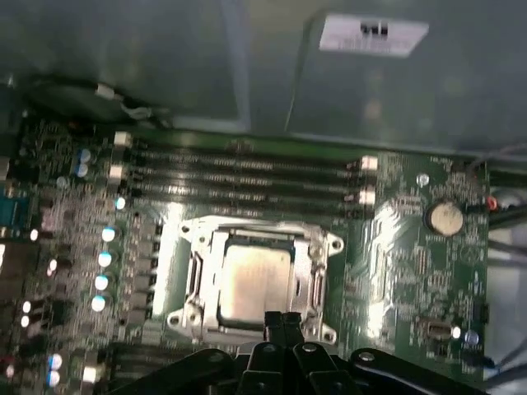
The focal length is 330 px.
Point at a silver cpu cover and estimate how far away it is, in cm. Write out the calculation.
Position in the image: (253, 267)
Opposite edges: (187, 277), (325, 288)
Apparent span = sqrt((325 - 187)**2 + (288 - 277)**2) = 138 px
Physical span ~ 8.3 cm
Depth = focal length * physical span / apparent span = 330 * 8.3 / 138 = 19.8 cm
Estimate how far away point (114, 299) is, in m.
0.20
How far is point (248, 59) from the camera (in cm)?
12.3
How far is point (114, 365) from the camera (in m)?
0.19
